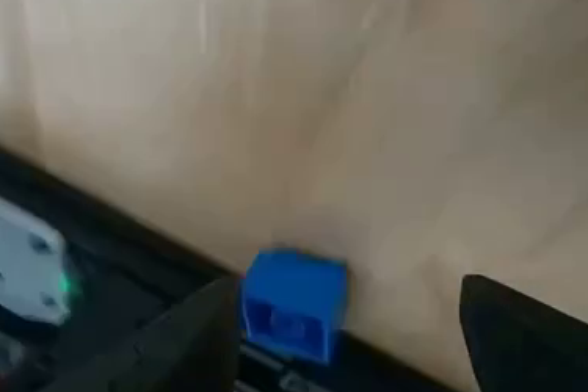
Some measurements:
**Question:** Compute the distance along the gripper's forward axis from the finger tips to the blue block at (294, 301). (in cm) No need to be exact. Leave out the unit.
**Answer:** 5

**Question:** Which way is the blue block at (294, 301) from the gripper, left or right?
**Answer:** left

